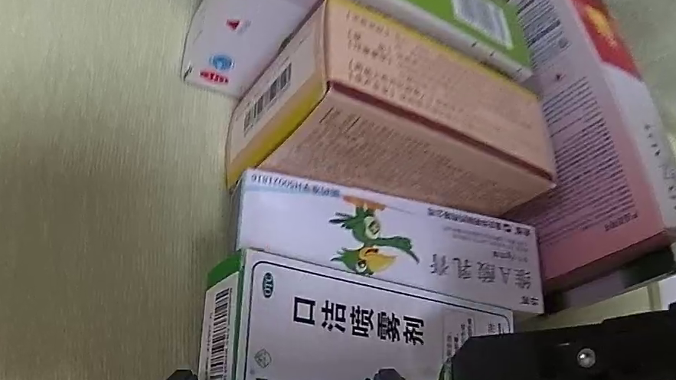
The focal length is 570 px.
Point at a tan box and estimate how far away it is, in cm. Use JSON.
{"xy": [360, 102], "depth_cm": 16.3}
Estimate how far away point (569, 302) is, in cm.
26.5
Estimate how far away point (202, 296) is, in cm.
20.8
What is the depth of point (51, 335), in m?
0.180
